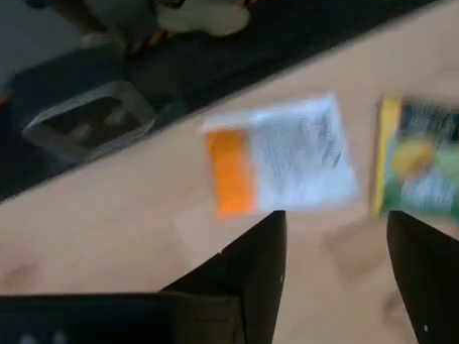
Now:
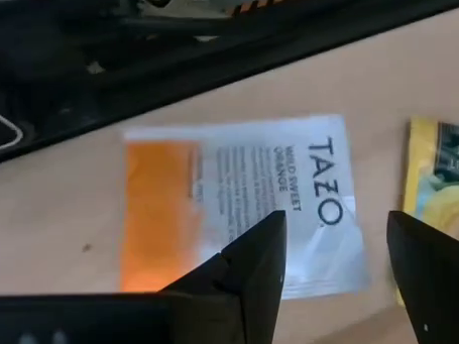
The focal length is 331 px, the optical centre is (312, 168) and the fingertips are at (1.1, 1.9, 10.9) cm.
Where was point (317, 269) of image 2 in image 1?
[324, 194]
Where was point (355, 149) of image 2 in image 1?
[346, 118]
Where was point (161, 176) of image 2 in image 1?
[228, 147]
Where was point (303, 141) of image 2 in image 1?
[310, 118]
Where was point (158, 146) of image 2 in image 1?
[224, 129]
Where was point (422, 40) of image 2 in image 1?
[392, 40]
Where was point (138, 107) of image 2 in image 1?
[208, 99]
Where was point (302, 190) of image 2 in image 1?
[311, 149]
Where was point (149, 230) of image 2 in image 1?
[226, 180]
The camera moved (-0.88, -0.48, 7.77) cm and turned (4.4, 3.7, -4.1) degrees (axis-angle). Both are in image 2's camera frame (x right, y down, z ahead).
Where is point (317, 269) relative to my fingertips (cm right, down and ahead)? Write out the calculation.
Match in image 1: (324, 194)
Lens distortion: small
With the camera's turn undone = (324, 194) rotated by (-4.4, -3.7, 4.1) degrees = (300, 220)
Shift in y = 220 - 269 = -49 px
Pixels from centre = 220 - 168 = 52 px
Depth = (focal length × move down - pixels from centre × move ahead) / shift = (331 × (-0.48) - 52 × 7.77) / (-49) = (-158.88 - 404.04) / (-49) = -562.92 / (-49) = 11.5 cm
Right of the camera = (x - centre x) × depth / focal length = (317 - 312) × 11.5 / 331 = 0.2 cm
Down from the camera = (y - centre y) × depth / focal length = (269 - 168) × 11.5 / 331 = 3.5 cm
From the fingertips = (right, down, depth) - fingertips = (0.2, 3.5, 11.5) - (1.1, 1.9, 10.9) = (-0.9, 1.6, 0.6) cm
If I closed now, would that point be between the fingertips? maybe
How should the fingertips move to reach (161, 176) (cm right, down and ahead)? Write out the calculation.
Match in image 1: (228, 147)
Lens distortion: small
With the camera's turn undone = (228, 147) rotated by (-4.4, -3.7, 4.1) degrees = (206, 165)
Shift in x = 206 - 161 = 45 px
Pixels from centre = 206 - 312 = -106 px
Depth = (focal length × move right - pixels from centre × move ahead) / shift = (331 × (-0.88) - (-106) × 7.77) / 45 = (-291.28 - (-823.62)) / 45 = 532.34 / 45 = 11.8 cm
Right of the camera = (x - centre x) × depth / focal length = (161 - 312) × 11.8 / 331 = -5.4 cm
Down from the camera = (y - centre y) × depth / focal length = (176 - 168) × 11.8 / 331 = 0.3 cm
From the fingertips = (right, down, depth) - fingertips = (-5.4, 0.3, 11.8) - (1.1, 1.9, 10.9) = (-6.5, -1.6, 0.9) cm
If I closed now, would that point be between the fingertips? no
